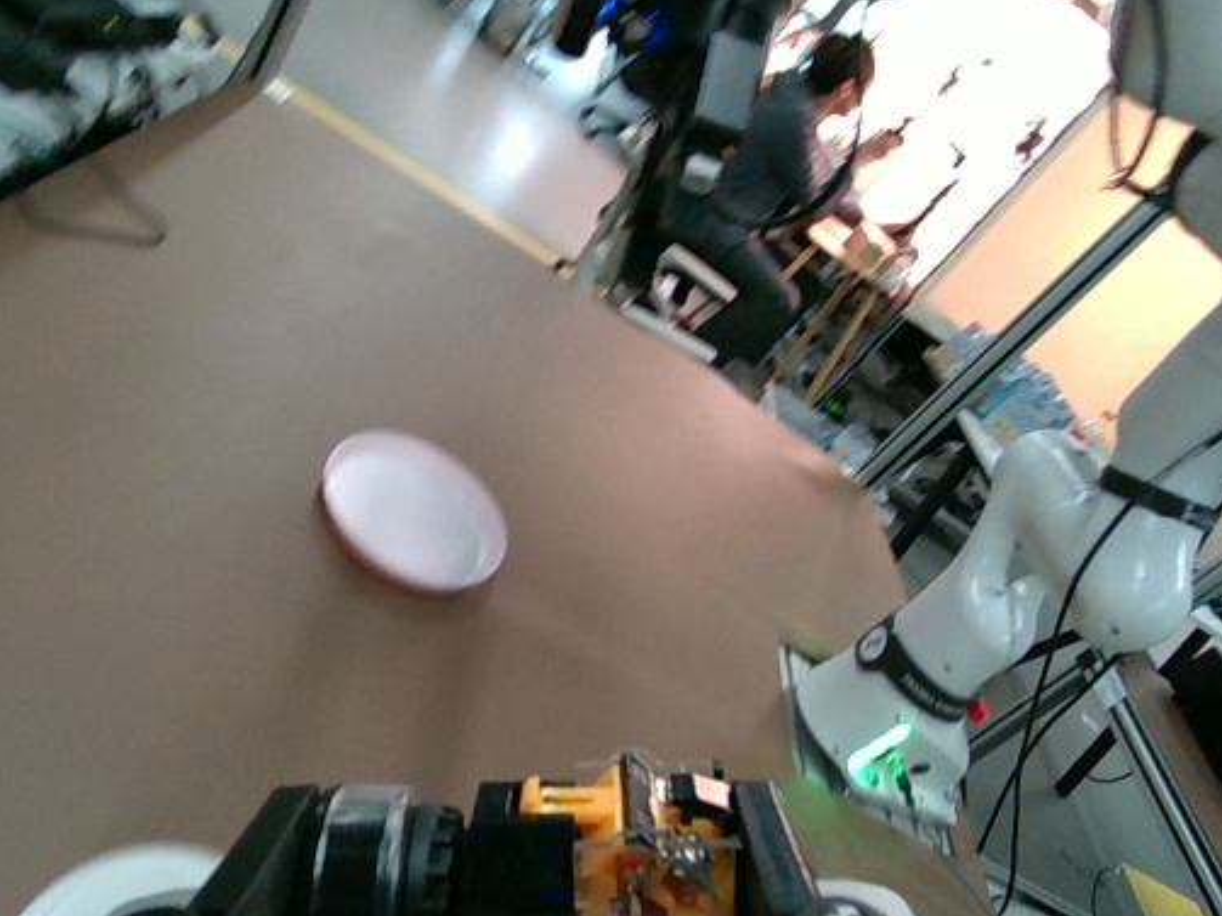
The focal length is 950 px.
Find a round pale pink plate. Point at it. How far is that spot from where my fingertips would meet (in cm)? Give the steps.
Where the fingertips would meet: at (527, 823), depth ~ 16.4 cm
Round pale pink plate: at (409, 506), depth ~ 90.2 cm
Forward = object depth - fingertip depth = 90.2 - 16.4 = 73.8 cm
Right of the fingertips ~ -15.9 cm
Down from the fingertips ~ -2.5 cm
Straight-line distance = sqrt(forward**2 + right**2 + down**2) = sqrt(73.8**2 + (-15.9)**2 + (-2.5)**2) = 75.5 cm
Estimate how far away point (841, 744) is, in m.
1.027
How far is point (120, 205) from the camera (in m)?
0.988
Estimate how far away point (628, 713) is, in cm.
88.7
